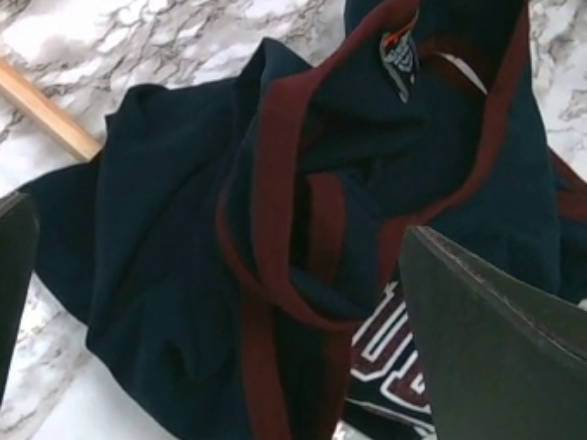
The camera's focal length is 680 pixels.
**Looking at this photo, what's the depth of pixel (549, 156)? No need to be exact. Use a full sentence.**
As far as I can tell, pixel (549, 156) is 42 cm from the camera.

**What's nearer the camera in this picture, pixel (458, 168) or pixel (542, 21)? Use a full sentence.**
In this photo, of pixel (458, 168) and pixel (542, 21), the one closer to the camera is pixel (458, 168).

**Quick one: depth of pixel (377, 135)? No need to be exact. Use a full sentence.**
The range from the camera to pixel (377, 135) is 34 cm.

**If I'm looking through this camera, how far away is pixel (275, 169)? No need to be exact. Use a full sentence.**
In this image, the depth of pixel (275, 169) is roughly 25 cm.

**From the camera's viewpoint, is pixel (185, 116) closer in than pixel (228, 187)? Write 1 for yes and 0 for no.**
0

